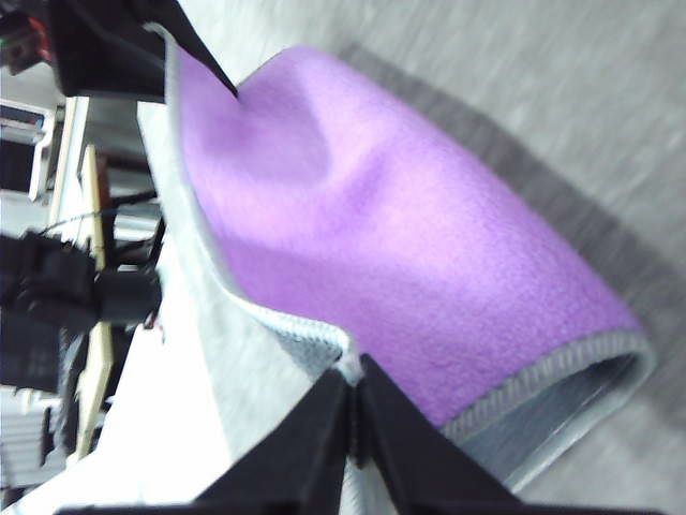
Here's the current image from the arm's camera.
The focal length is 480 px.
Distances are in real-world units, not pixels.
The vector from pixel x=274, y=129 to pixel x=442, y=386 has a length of 15.3 centimetres.
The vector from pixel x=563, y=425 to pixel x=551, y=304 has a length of 3.8 centimetres.
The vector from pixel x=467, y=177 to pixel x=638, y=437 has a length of 9.1 centimetres.
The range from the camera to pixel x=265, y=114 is 24.1 centimetres.
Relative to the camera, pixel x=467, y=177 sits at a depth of 16.5 centimetres.
